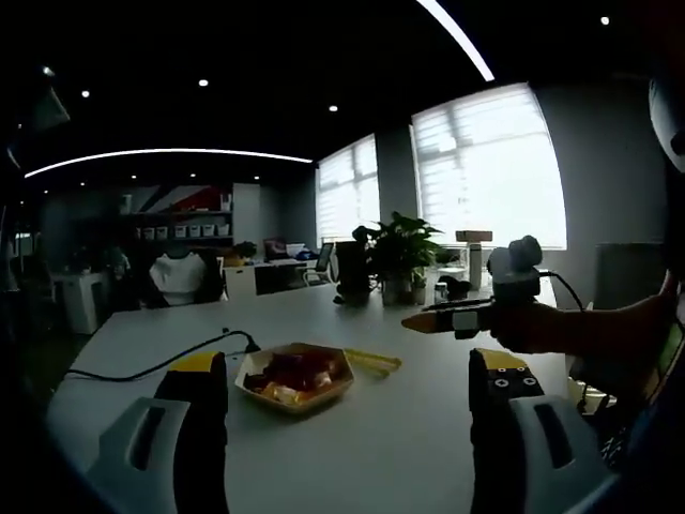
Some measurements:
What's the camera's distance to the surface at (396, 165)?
The surface at (396, 165) is at a depth of 273.4 centimeters.
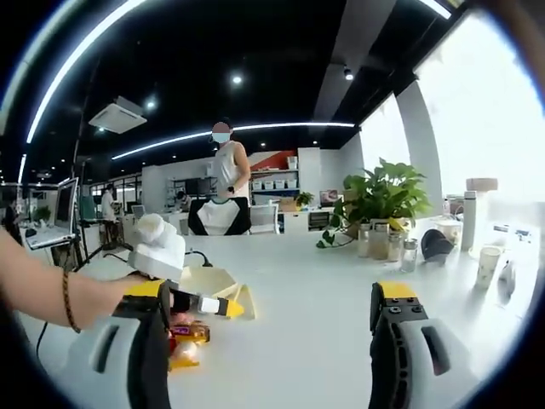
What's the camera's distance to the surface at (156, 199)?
The surface at (156, 199) is at a depth of 481.7 centimeters.
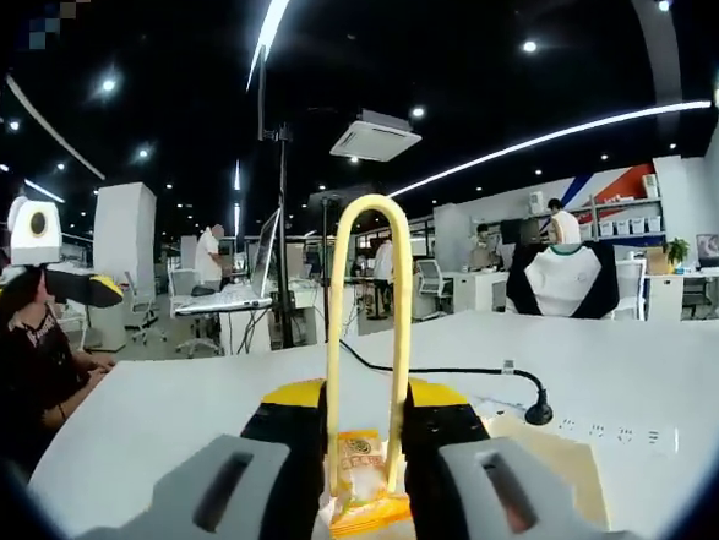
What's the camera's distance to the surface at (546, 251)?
The surface at (546, 251) is at a depth of 80.5 centimeters.
